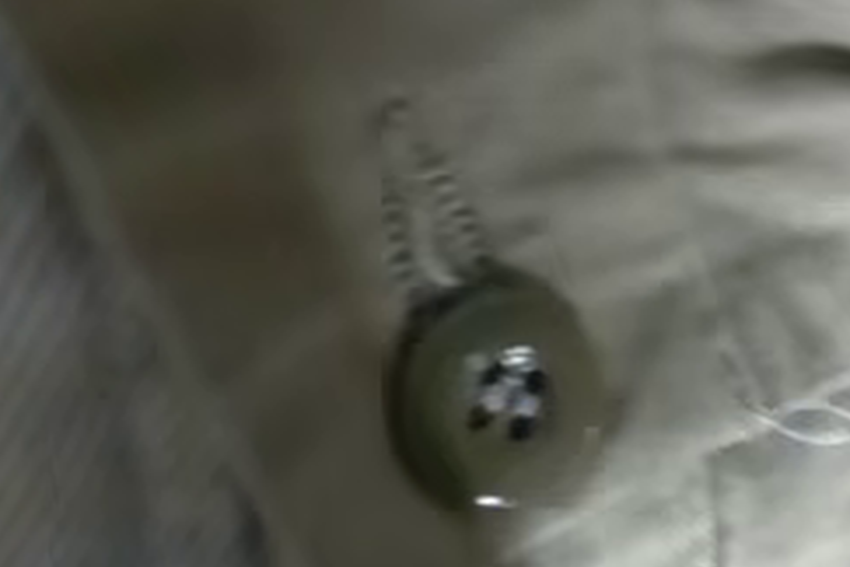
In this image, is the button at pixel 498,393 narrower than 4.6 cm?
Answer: Yes.
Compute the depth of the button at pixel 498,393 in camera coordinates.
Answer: 10.4 cm.
